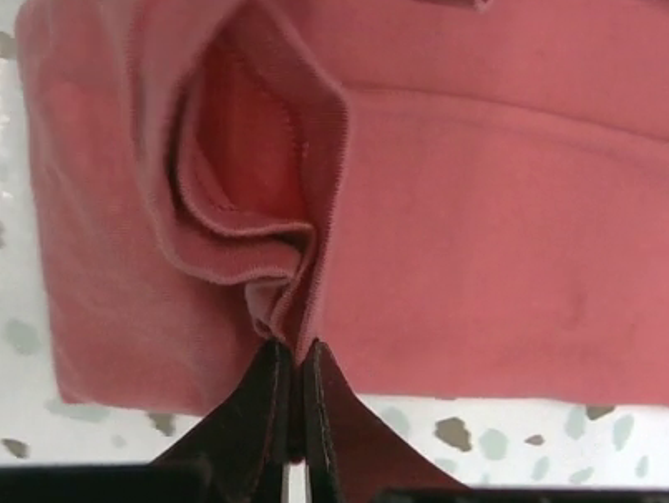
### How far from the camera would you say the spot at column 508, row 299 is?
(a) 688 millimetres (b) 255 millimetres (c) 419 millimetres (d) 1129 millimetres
(b)

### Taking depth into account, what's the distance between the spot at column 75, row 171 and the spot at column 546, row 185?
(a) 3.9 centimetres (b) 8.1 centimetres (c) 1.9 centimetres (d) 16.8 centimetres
(d)

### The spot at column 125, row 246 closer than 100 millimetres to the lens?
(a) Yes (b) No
(b)

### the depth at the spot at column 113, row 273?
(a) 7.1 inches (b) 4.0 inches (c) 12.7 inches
(a)

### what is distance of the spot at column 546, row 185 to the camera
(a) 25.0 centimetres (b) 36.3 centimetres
(a)

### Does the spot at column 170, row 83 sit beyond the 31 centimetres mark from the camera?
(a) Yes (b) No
(b)

